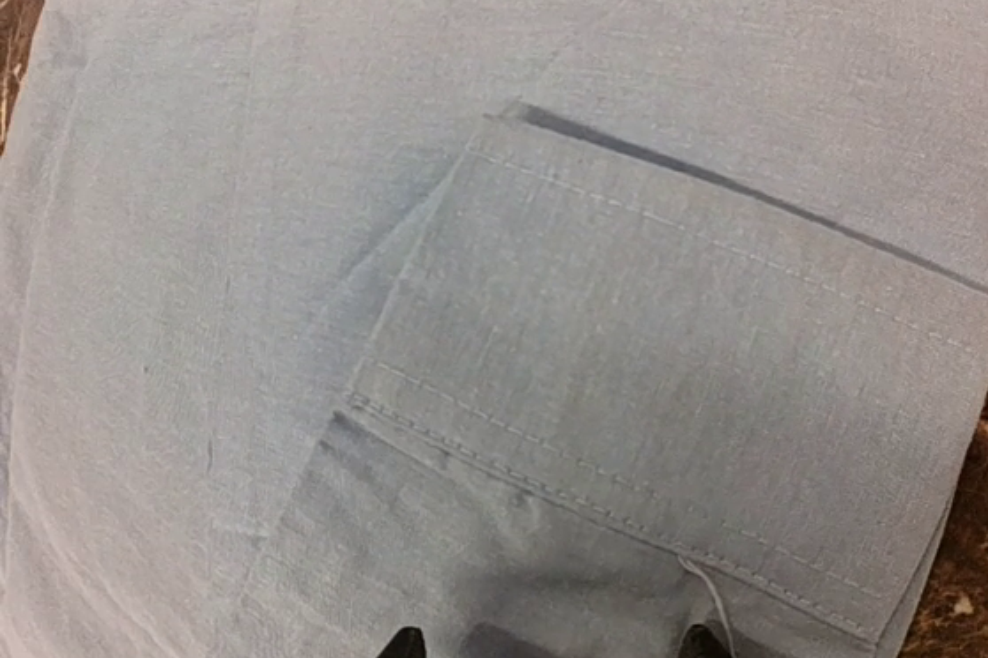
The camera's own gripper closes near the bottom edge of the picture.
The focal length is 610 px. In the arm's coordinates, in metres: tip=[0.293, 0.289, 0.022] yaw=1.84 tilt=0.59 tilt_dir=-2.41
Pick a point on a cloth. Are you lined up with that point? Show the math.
Cloth: at (691, 321)
Spot straight below the gripper: (562, 642)
Offset right in the picture ~ 0.021 m
Offset up in the picture ~ 0.055 m
Picture right, in the arm's axes = (cos(yaw), sin(yaw)) = (cos(1.84), sin(1.84)) = (-0.266, 0.964)
Picture up, in the arm's axes = (-sin(yaw), cos(yaw)) = (-0.964, -0.266)
Move = offset right * picture right + offset up * picture up = 0.021 * (-0.266, 0.964) + 0.055 * (-0.964, -0.266) = (-0.059, 0.006) m
New position = tip + move = (0.293, 0.289) + (-0.059, 0.006) = (0.234, 0.295) m
Distance to move = sqrt((-0.059)**2 + 0.006**2) = 0.059 m
Lined up (within 0.02 m)? 0.059 >= 0.02, so no
